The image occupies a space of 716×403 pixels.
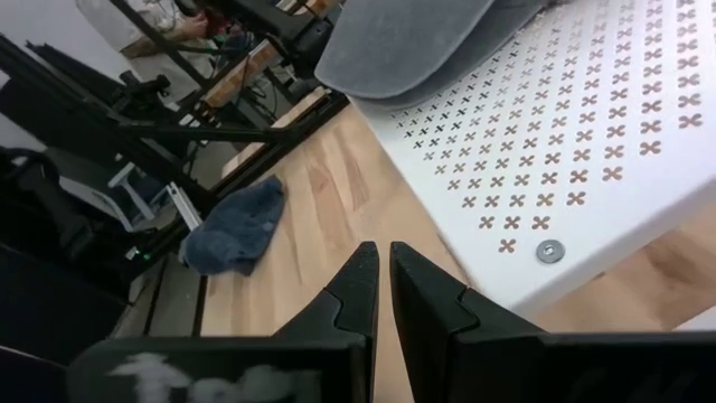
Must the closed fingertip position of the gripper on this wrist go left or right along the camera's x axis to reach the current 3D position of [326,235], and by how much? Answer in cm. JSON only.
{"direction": "left", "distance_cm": 5.0}

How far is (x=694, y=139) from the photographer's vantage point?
4.90 inches

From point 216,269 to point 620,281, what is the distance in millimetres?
538

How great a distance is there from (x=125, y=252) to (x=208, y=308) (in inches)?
15.30

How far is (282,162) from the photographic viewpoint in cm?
71.7

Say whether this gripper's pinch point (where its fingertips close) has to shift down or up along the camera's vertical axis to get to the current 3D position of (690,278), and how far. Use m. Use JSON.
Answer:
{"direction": "down", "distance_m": 0.032}

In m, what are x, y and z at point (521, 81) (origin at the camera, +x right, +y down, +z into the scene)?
(0.091, -0.064, 0.198)

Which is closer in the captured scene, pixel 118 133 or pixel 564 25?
pixel 564 25

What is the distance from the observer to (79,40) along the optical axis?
11.287 ft

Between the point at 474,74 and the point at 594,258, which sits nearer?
the point at 594,258

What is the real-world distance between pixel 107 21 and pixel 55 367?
7.658 feet

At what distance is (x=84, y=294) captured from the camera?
2.782 meters

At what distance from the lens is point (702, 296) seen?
0.222 metres

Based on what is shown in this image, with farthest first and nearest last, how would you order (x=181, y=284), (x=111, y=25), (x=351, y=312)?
(x=181, y=284), (x=111, y=25), (x=351, y=312)

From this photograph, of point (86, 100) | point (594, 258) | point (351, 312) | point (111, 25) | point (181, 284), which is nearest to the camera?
point (351, 312)

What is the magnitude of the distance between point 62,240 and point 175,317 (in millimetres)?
1974

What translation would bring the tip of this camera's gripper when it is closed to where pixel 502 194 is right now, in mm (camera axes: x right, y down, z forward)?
(54, -20, 49)

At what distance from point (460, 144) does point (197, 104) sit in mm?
1864

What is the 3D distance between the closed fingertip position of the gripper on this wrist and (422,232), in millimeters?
289

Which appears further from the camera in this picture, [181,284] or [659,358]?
[181,284]

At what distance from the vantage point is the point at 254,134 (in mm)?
702

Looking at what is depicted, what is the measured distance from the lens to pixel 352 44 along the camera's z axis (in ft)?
0.844

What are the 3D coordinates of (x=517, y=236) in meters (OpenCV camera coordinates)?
(0.063, 0.015, 0.141)

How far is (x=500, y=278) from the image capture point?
0.135m

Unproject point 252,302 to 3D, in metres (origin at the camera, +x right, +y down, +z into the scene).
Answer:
(-0.141, 0.142, 0.496)

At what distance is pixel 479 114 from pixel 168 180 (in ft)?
2.174

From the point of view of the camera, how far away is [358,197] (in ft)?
1.628
